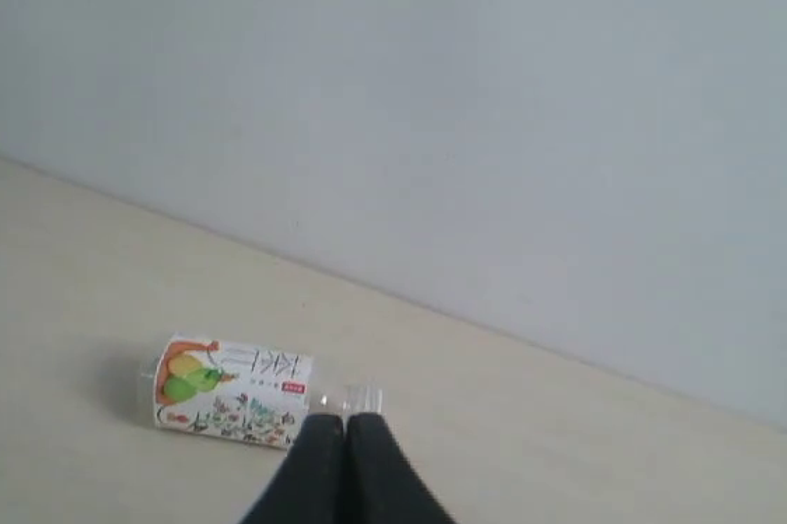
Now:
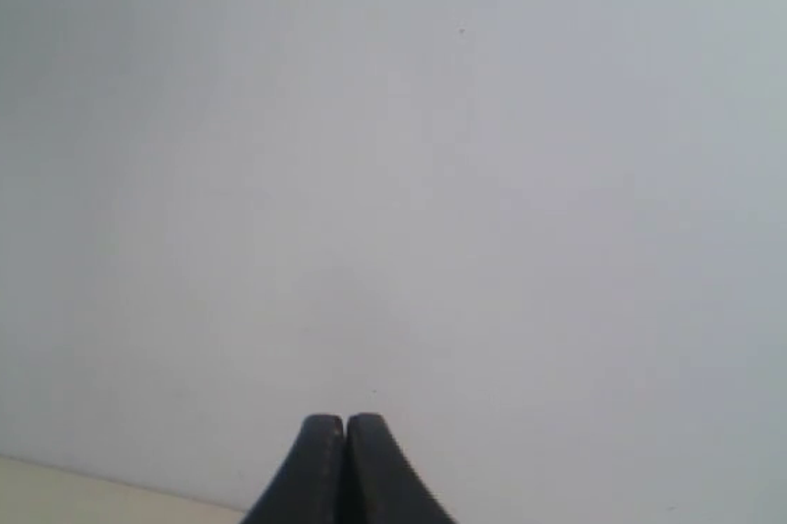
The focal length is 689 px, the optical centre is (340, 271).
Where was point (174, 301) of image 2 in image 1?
[229, 30]
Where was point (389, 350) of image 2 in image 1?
[480, 114]
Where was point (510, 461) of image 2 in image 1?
[599, 250]
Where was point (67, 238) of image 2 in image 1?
out of view
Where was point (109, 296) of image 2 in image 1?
[156, 16]
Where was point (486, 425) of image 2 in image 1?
[580, 209]
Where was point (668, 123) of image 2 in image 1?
out of view
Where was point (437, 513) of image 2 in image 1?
on the gripper
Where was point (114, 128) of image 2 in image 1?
out of view
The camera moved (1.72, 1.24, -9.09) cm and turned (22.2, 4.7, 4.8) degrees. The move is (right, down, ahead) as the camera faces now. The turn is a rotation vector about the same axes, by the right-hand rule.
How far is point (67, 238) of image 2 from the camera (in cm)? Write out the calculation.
Match in image 1: out of view, so can't triangulate
Depth ≈ 81.4 cm
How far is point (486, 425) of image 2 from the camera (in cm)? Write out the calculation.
Match in image 1: (580, 209)
Lens distortion: small
Corrected for the turn = (580, 209) rotated by (-22.2, -4.7, -4.8) degrees = (530, 462)
Shift in x = 530 - 486 = 44 px
Pixels from centre = 530 - 340 = 190 px
Depth = (focal length × move right - pixels from centre × move ahead) / shift = (689 × 1.72 - 190 × (-9.09)) / 44 = (1185.08 - (-1727.1)) / 44 = 2912.18 / 44 = 66.2 cm
